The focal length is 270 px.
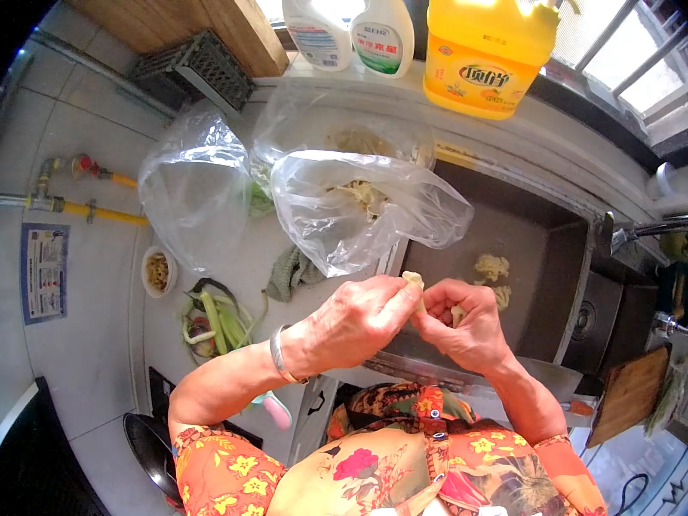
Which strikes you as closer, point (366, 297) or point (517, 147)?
point (366, 297)

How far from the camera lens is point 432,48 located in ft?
0.76

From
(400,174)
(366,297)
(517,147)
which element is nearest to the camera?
(366,297)

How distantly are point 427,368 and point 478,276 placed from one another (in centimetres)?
25.5

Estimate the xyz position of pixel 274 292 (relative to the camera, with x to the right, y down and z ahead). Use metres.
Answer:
(-0.134, 0.066, 0.497)

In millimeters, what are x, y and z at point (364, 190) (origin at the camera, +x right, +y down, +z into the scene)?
(32, -106, 412)

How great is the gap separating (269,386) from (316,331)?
0.245 ft

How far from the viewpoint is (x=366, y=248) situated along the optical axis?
302mm

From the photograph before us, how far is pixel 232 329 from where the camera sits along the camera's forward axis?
1.664 feet

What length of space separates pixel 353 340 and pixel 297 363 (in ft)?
0.20

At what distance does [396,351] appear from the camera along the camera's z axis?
1.461ft

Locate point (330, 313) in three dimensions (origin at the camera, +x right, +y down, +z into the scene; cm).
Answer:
(-1.1, 4.6, 21.8)

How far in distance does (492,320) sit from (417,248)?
405 mm

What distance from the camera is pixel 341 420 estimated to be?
379 millimetres

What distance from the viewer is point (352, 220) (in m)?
0.35

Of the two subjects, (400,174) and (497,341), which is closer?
(497,341)

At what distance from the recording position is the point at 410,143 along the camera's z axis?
0.45 metres

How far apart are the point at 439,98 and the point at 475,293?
284 millimetres

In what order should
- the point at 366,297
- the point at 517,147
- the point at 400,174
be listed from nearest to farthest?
the point at 366,297, the point at 400,174, the point at 517,147

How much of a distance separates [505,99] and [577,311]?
1.356 ft

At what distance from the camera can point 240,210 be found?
44.8 centimetres

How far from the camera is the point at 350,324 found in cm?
19.9

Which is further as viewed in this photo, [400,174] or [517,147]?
[517,147]
